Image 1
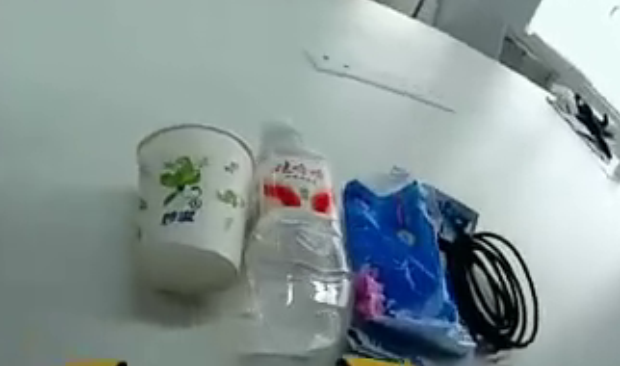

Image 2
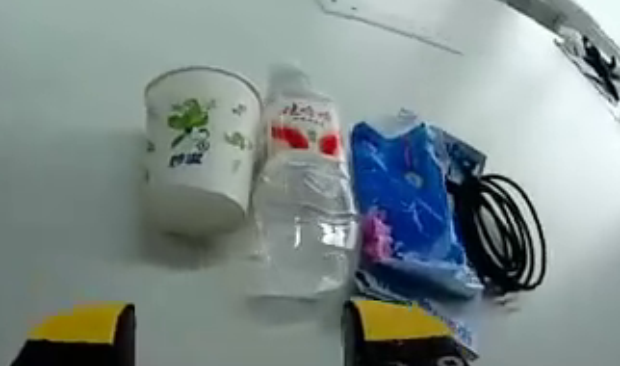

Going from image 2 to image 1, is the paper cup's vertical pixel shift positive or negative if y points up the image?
negative

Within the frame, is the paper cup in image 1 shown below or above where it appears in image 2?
below

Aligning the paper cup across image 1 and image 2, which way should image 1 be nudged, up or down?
up

